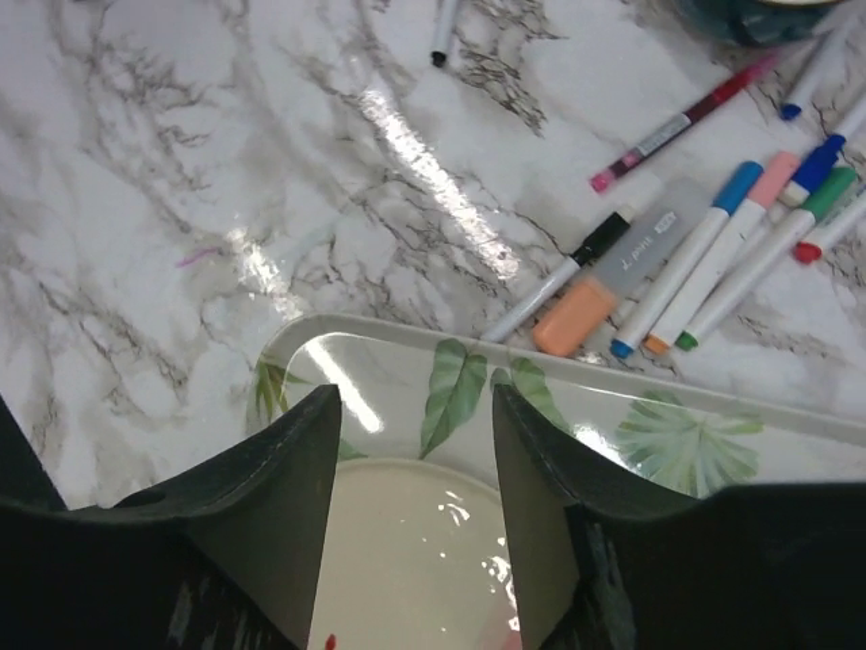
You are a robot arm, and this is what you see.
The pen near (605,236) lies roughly 17.7 cm from the fingertips.
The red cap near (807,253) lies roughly 23.9 cm from the fingertips.
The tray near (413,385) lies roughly 15.3 cm from the fingertips.
